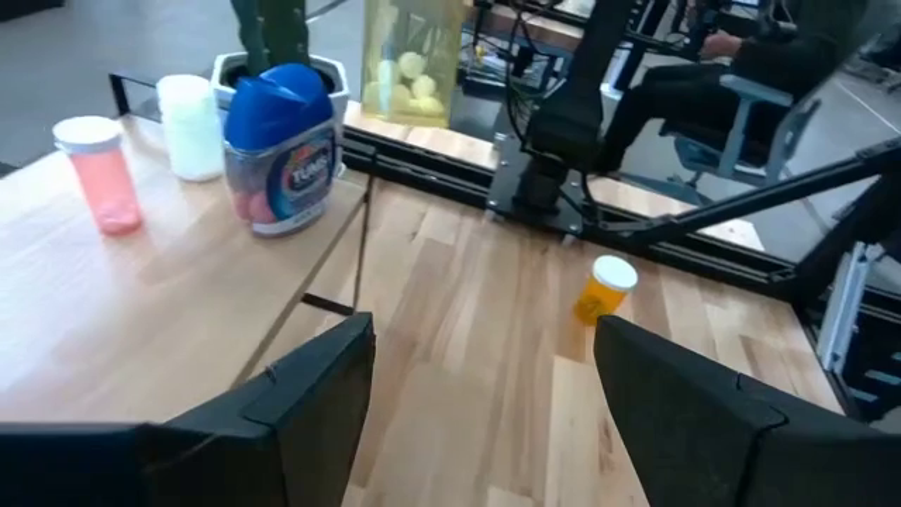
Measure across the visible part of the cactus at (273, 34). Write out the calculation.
Real span ≈ 6.4 cm
Edge pixels: (240, 38), (308, 31)
Apparent span = √((308 - 240)² + (38 - 31)²) = 68 px
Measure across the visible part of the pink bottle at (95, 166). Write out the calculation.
Real span ≈ 6.5 cm
Edge pixels: (83, 117), (112, 234)
Apparent span = √((112 - 83)² + (234 - 117)²) = 121 px
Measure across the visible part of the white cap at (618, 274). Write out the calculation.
Real span ≈ 4.7 cm
Edge pixels: (594, 262), (636, 284)
Apparent span = √((636 - 594)² + (284 - 262)²) = 47 px
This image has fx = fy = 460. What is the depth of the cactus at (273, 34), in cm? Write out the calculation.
Depth = focal length · real span / apparent span = 460 · 6.4 / 68 = 43.3 cm
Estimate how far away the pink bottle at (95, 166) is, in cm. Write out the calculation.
Depth = focal length · real span / apparent span = 460 · 6.5 / 121 = 24.7 cm
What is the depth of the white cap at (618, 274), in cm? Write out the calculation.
Depth = focal length · real span / apparent span = 460 · 4.7 / 47 = 46.0 cm
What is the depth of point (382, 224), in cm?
54.6
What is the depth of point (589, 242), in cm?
60.3
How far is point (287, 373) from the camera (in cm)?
7.3
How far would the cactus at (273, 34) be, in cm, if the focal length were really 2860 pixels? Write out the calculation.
Depth = focal length · real span / apparent span = 2860 · 6.4 / 68 = 269.2 cm
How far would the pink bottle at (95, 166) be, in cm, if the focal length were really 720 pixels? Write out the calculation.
Depth = focal length · real span / apparent span = 720 · 6.5 / 121 = 38.7 cm
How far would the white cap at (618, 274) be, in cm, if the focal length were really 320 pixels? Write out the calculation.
Depth = focal length · real span / apparent span = 320 · 4.7 / 47 = 32.0 cm
